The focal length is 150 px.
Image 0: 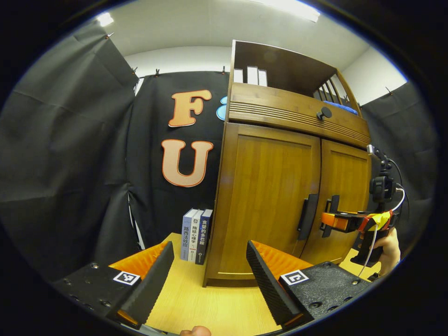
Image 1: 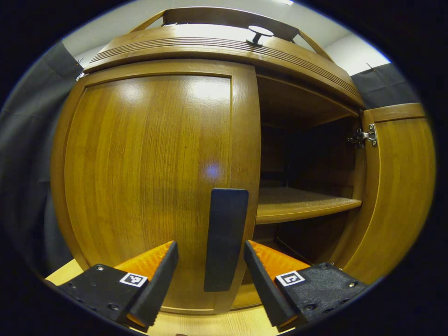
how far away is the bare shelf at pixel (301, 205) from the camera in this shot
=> ~22.1 cm
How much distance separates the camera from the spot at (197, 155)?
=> ~14.9 cm
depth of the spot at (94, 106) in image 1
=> ~12.3 cm
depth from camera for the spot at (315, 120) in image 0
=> ~36.6 cm
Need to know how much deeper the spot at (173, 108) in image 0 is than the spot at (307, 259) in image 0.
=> ~56.3 cm
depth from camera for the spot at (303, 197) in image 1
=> ~30.0 cm
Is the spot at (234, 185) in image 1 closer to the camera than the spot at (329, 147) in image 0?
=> yes
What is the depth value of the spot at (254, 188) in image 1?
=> ~15.7 cm
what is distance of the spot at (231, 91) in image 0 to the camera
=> ~37.6 cm
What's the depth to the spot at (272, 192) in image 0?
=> ~36.1 cm
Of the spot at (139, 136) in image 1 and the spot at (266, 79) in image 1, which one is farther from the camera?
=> the spot at (266, 79) in image 1
